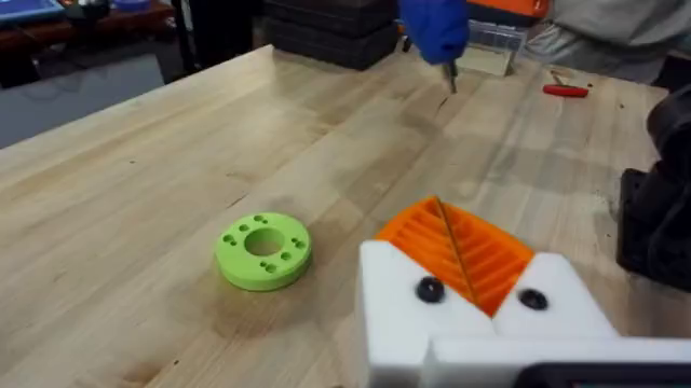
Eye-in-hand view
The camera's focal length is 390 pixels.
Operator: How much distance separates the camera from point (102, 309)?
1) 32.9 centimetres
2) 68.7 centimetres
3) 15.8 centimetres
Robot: 1
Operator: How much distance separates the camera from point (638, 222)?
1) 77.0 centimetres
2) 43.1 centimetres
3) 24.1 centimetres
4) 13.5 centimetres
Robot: 2
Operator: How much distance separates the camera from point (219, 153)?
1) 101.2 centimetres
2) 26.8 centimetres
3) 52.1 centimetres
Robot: 3
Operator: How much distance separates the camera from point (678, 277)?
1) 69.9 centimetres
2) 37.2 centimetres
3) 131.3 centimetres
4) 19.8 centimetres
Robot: 2
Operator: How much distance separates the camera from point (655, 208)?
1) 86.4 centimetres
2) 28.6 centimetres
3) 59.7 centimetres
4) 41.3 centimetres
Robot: 4
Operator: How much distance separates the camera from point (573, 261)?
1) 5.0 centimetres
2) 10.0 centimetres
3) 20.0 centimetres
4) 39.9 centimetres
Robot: 4
